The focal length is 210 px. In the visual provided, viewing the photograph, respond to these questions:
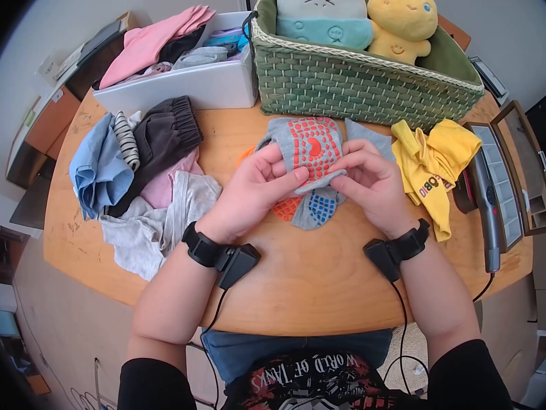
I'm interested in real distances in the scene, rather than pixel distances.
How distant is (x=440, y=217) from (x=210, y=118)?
443mm

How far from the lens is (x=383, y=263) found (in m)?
0.26

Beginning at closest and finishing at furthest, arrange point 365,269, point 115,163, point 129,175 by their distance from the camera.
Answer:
1. point 115,163
2. point 129,175
3. point 365,269

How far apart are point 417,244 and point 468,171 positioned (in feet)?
0.68

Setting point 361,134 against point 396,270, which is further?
point 361,134

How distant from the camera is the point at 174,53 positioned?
0.26 meters

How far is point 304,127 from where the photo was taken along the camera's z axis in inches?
9.67

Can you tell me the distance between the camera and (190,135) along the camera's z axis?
29.9cm

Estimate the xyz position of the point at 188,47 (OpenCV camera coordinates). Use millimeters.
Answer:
(-156, -274, 272)

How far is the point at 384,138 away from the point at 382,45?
0.850 ft

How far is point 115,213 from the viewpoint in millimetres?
285

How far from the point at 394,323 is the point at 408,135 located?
0.31m

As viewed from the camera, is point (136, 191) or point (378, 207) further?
point (136, 191)

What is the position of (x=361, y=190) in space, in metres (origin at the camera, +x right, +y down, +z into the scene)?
(0.102, -0.016, 0.229)

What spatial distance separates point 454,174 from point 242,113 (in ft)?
1.32

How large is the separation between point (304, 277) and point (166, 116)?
0.34m

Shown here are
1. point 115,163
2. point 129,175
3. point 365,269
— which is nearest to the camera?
point 115,163

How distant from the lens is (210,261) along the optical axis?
0.828ft

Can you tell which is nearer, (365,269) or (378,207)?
(378,207)

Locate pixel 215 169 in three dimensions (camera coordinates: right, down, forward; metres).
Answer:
(-0.097, -0.058, 0.341)

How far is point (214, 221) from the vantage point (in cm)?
24.4

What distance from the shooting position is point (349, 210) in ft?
1.01

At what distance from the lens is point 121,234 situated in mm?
268
